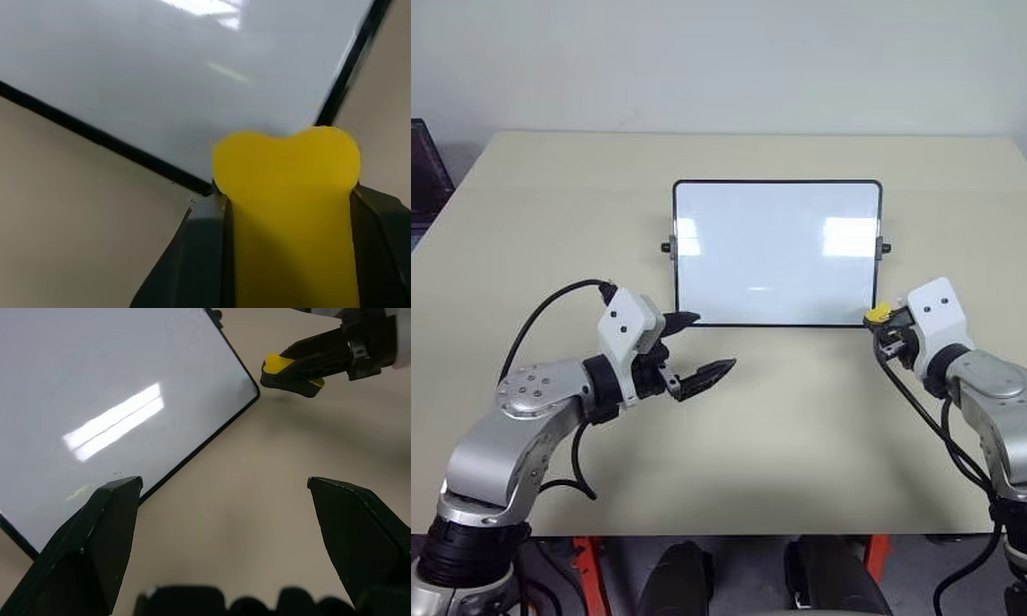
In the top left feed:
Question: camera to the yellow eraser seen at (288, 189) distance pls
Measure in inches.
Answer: about 3.7 in

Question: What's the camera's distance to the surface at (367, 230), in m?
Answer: about 0.080 m

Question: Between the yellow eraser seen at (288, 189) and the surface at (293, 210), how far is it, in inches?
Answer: about 0.2 in

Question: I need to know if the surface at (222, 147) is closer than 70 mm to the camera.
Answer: nope

